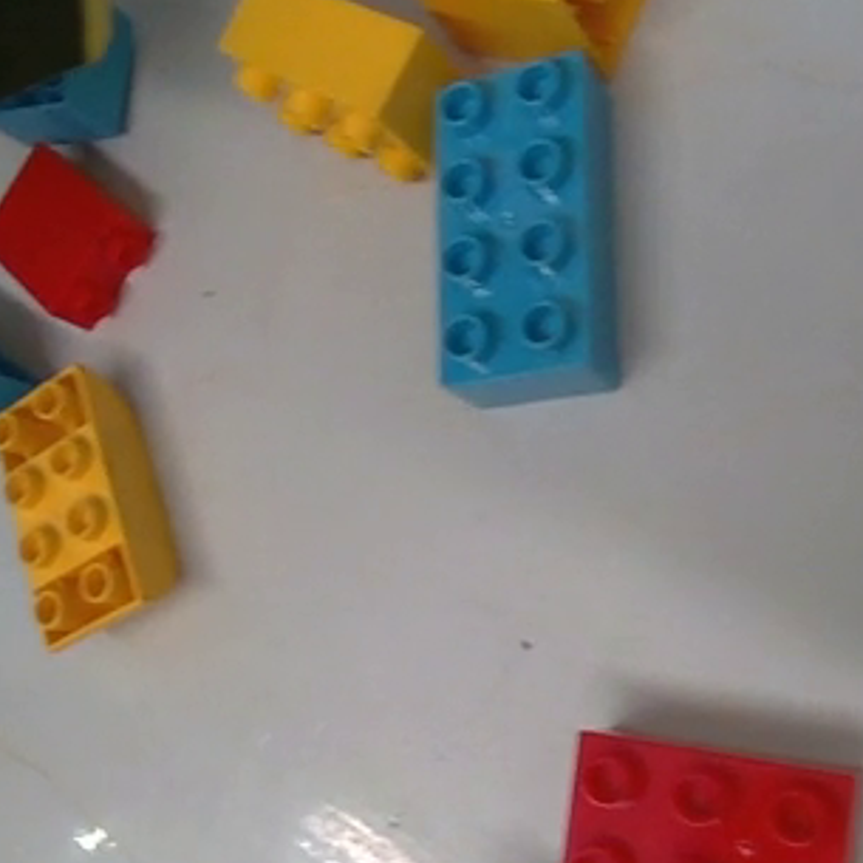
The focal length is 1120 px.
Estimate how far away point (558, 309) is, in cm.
20.6
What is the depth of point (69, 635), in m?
0.262
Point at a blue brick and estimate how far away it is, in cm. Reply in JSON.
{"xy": [72, 108], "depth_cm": 27.7}
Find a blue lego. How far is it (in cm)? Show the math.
Location: (519, 134)
Endpoints: (518, 65), (530, 399)
Apparent span = sqrt((530 - 518)^2 + (399 - 65)^2) = 334 px
Real span ≈ 6.4 cm
Distance from the camera = focal length * real span / apparent span = 1120 * 6.4 / 334 = 21.5 cm
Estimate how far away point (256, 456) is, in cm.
26.5
